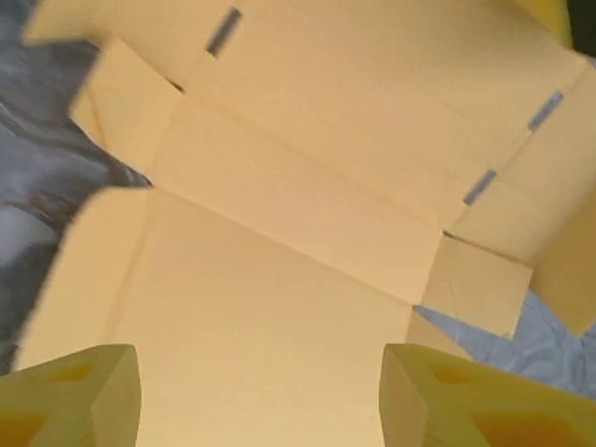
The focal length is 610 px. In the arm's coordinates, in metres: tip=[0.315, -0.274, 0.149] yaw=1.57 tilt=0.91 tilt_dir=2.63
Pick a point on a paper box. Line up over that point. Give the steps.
Paper box: pixel (364, 141)
Where the gripper would land: (50, 362)
Gap right in the picture: about 0.119 m
Gap up in the picture: about 0.090 m
Picture right, in the arm's axes = (cos(yaw), sin(yaw)) = (cos(1.57), sin(1.57)) = (0.001, 1.000)
Picture up, in the arm's axes = (-sin(yaw), cos(yaw)) = (-1.000, 0.001)
Move = gap right * picture right + gap up * picture up = 0.119 * (0.001, 1.000) + 0.090 * (-1.000, 0.001) = (-0.090, 0.119) m
New position = tip + move = (0.315, -0.274) + (-0.090, 0.119) = (0.225, -0.155) m
Length of the move = sqrt((-0.090)^2 + 0.119^2) = 0.149 m
Lined up already (within 0.02 m)? 0.149 >= 0.02, so no
